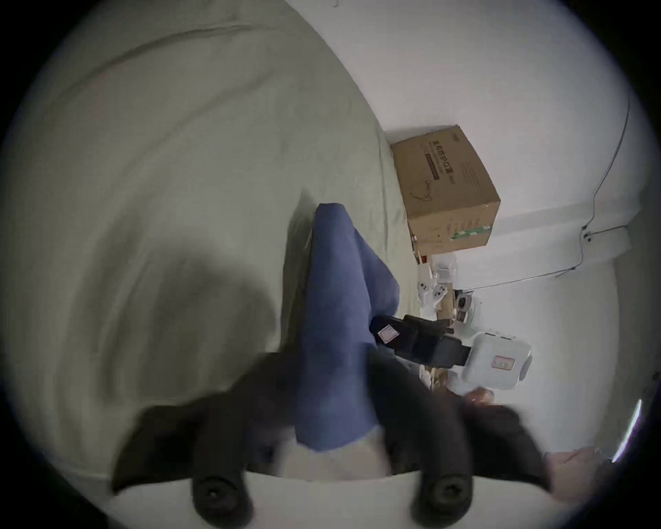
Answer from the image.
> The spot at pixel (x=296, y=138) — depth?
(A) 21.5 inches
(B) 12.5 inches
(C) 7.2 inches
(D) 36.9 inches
(C) 7.2 inches
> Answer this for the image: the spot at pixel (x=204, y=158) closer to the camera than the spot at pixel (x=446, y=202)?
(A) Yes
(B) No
(A) Yes
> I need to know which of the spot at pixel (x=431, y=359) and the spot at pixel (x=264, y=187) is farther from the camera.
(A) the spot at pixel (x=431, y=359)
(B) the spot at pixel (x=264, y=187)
(A) the spot at pixel (x=431, y=359)
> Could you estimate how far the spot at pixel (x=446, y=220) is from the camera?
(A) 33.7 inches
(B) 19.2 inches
(A) 33.7 inches
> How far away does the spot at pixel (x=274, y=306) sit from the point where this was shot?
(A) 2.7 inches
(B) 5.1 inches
(B) 5.1 inches
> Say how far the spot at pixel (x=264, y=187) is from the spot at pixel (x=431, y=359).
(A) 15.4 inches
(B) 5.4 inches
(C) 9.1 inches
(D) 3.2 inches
(C) 9.1 inches
